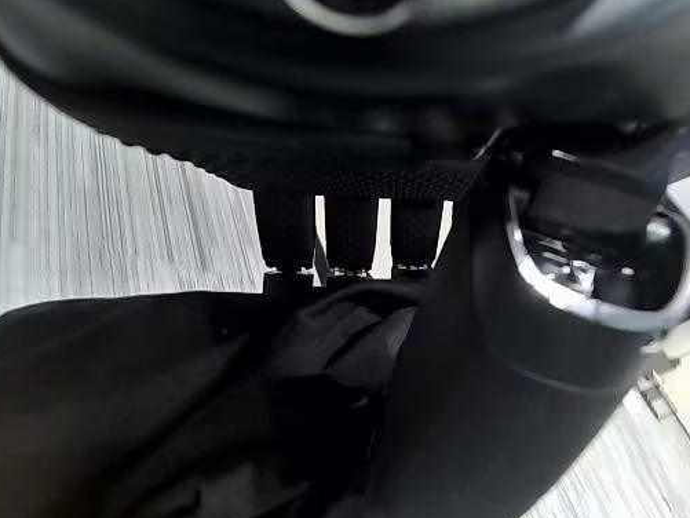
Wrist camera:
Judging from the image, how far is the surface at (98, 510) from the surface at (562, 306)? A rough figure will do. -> around 11 cm
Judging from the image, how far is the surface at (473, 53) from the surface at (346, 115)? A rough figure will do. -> around 2 cm
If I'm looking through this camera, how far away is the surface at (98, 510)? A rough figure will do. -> around 10 cm
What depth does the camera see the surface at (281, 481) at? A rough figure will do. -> around 11 cm
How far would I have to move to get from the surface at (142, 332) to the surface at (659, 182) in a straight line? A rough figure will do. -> around 13 cm
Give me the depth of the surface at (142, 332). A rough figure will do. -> around 13 cm
